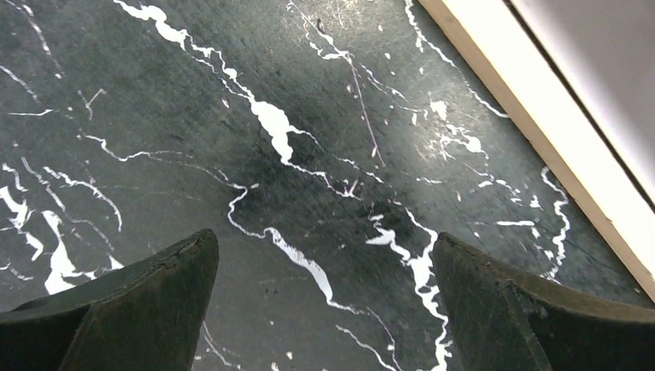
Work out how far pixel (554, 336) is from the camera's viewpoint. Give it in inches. 2.7
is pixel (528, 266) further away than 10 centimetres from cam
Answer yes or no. Yes.
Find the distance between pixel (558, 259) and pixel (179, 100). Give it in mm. 188
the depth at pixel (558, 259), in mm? 173
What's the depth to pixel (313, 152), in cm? 15.5
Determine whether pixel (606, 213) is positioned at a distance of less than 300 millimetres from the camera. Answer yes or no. Yes.
